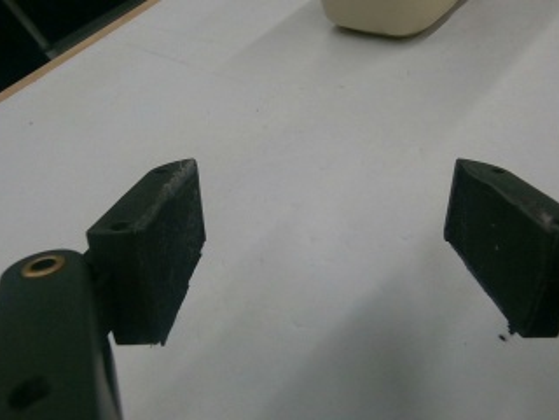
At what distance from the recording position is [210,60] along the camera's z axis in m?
0.289

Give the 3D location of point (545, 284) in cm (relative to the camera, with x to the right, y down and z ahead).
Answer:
(5.4, 1.5, 7.2)

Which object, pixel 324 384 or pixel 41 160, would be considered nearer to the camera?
pixel 324 384

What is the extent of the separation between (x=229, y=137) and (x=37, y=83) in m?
0.257

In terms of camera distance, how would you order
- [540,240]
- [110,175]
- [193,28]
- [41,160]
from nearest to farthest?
[540,240] < [110,175] < [41,160] < [193,28]

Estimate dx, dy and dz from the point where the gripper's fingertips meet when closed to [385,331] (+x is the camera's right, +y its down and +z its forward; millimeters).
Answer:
(23, 45, 16)

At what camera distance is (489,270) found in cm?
8.8

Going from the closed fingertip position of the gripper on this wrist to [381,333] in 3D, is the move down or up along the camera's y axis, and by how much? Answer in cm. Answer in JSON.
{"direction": "down", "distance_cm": 4.5}

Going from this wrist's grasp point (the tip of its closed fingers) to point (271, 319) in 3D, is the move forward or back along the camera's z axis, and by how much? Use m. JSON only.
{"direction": "forward", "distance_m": 0.033}

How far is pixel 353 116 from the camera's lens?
196mm

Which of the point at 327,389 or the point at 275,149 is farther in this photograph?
the point at 275,149

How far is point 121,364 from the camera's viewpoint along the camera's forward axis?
0.489 feet

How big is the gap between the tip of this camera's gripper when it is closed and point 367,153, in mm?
79

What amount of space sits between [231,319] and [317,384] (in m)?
0.042

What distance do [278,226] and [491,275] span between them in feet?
0.309

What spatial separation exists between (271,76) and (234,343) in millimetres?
174

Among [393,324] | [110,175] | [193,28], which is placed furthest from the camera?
[193,28]

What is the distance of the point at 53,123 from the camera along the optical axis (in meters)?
0.303

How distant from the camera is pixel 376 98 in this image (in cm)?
19.9

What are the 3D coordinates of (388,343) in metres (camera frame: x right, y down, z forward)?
(0.036, 0.043, 0.120)

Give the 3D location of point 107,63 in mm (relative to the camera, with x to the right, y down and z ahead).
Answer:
(-151, -129, 346)

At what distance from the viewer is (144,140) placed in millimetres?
246

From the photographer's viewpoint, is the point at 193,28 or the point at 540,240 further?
the point at 193,28

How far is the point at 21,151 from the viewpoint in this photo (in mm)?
288

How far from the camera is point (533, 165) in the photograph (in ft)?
0.470

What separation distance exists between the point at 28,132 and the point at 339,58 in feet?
0.801

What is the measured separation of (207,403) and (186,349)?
0.023m
